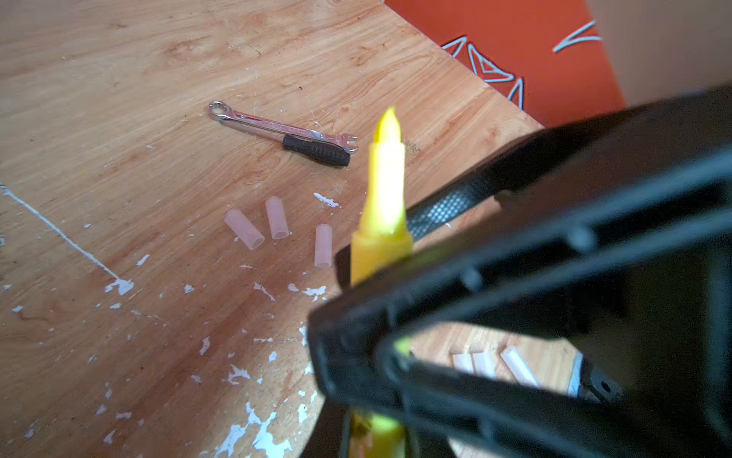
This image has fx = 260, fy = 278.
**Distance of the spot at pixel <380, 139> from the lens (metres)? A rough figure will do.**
roughly 0.06 metres

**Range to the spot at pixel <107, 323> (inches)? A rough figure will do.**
roughly 7 inches

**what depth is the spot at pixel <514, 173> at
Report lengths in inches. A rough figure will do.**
roughly 3 inches

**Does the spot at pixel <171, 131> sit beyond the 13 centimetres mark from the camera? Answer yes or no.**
yes

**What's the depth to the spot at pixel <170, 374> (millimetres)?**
roughly 181 millimetres

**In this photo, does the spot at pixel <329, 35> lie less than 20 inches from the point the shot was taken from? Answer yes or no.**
yes

